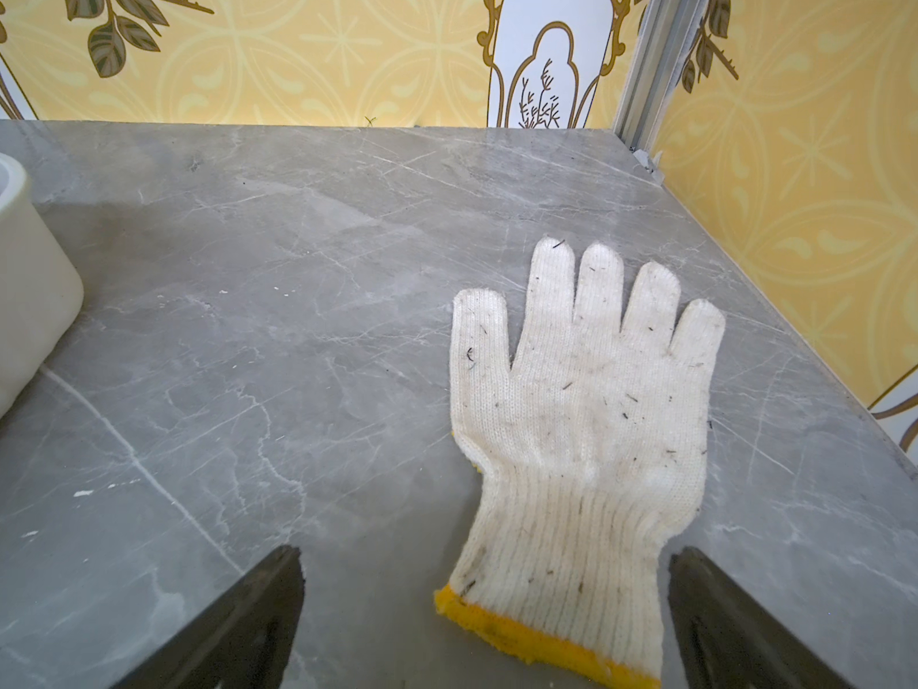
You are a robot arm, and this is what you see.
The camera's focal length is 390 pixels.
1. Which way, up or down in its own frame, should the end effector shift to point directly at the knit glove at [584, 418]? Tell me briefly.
It's down.
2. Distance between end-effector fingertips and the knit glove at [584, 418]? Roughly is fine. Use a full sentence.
The gap between the jaw tips and the knit glove at [584, 418] is about 108 millimeters.
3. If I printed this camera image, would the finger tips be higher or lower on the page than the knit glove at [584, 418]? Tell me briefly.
In the camera image, the finger tips appear lower than the knit glove at [584, 418].
